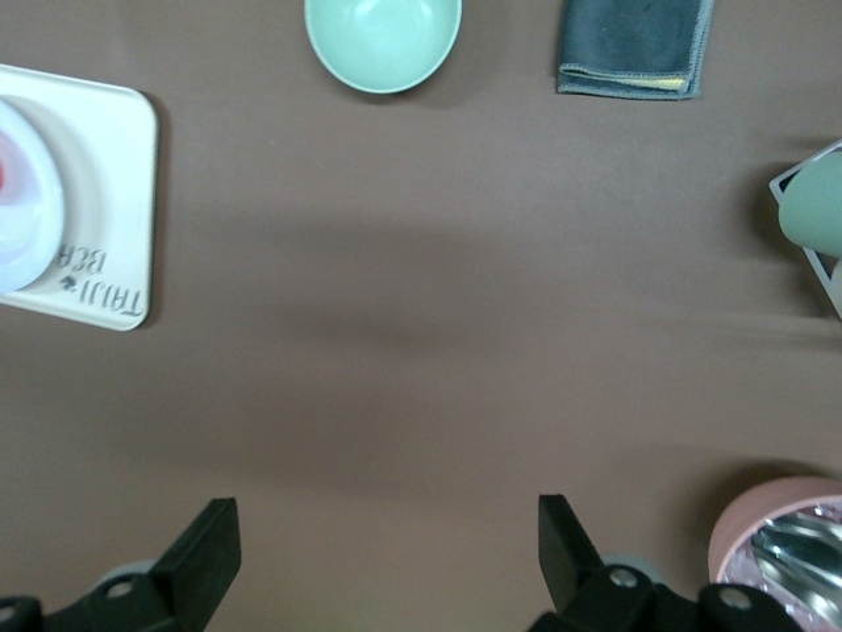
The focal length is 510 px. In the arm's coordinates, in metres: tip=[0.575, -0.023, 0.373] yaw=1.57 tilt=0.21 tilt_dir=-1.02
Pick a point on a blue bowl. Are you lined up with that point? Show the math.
Blue bowl: pixel (382, 46)
Going straight down, the gripper lands at: (474, 295)
Error right in the image ≈ -0.087 m
Error up in the image ≈ 0.237 m
Image right, in the arm's axes = (cos(yaw), sin(yaw)) = (cos(1.57), sin(1.57)) = (0.001, 1.000)
Image up, in the arm's axes = (-sin(yaw), cos(yaw)) = (-1.000, 0.001)
Move = error right · image right + error up · image up = -0.087 · (0.001, 1.000) + 0.237 · (-1.000, 0.001) = (-0.237, -0.087) m
Target = tip + move = (0.575, -0.023) + (-0.237, -0.087) = (0.338, -0.110) m
Length of the move = √((-0.237)² + (-0.087)²) = 0.252 m
Lined up (within 0.02 m)? 0.252 ≥ 0.02, so no
